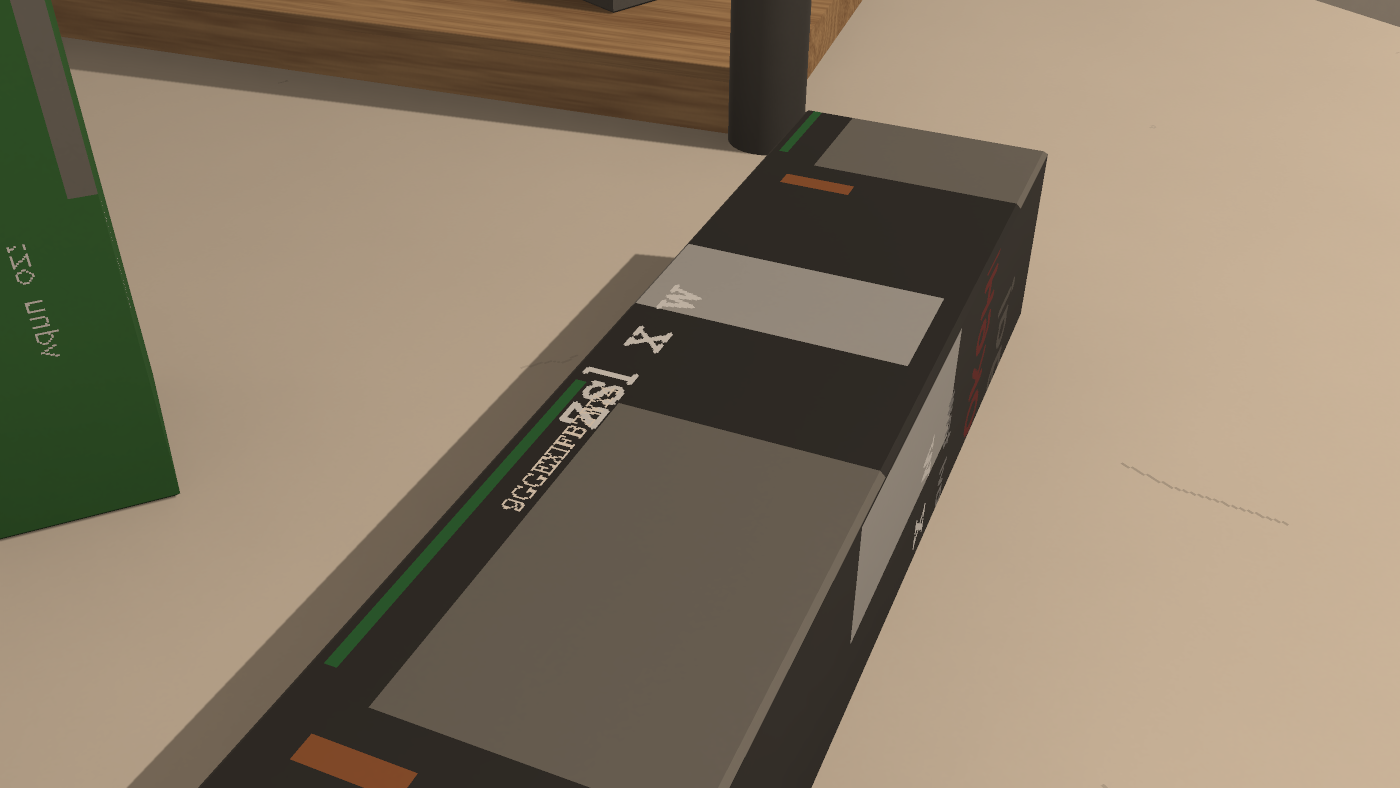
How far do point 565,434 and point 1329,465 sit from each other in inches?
5.48

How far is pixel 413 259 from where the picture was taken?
29.2cm

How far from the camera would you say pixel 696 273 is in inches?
8.45

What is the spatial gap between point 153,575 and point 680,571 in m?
0.098

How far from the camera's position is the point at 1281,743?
0.606 feet

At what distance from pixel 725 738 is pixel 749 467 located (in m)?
0.045

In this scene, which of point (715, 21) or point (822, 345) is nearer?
point (822, 345)

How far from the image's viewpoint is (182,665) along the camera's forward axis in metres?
0.195

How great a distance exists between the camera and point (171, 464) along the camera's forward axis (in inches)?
8.73

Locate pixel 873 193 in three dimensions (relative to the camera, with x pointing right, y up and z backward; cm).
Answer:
(3.1, 3.5, -23.8)

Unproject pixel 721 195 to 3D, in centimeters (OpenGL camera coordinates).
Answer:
(0.5, 4.7, -31.8)

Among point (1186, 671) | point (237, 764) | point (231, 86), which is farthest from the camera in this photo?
point (231, 86)

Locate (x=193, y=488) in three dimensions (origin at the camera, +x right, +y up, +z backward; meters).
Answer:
(-0.085, -0.016, -0.228)

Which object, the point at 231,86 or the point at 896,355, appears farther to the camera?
the point at 231,86

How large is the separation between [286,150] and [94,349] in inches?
5.56

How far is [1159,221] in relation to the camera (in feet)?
1.013

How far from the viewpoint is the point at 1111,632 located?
202 millimetres

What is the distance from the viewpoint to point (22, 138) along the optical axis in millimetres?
185

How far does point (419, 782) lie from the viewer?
13.3 cm

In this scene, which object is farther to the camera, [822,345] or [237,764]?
[822,345]

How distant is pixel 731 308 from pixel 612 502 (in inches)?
1.92

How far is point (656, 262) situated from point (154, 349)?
0.103m

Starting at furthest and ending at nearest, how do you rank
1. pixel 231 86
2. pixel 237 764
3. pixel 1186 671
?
pixel 231 86
pixel 1186 671
pixel 237 764
